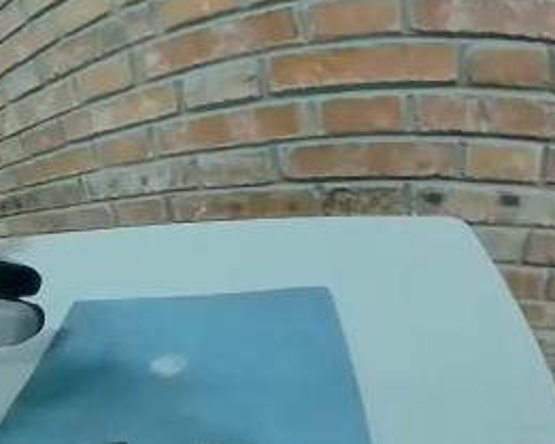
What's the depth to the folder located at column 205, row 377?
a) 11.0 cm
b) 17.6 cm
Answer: b
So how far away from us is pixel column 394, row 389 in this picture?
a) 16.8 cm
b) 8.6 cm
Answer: a
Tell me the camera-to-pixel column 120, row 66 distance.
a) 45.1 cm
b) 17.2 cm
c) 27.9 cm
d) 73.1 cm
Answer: a
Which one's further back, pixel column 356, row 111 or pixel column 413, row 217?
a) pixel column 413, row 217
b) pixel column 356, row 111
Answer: b
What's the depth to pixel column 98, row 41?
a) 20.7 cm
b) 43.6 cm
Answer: b
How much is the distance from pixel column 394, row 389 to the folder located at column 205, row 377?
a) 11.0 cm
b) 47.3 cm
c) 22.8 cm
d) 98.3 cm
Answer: a
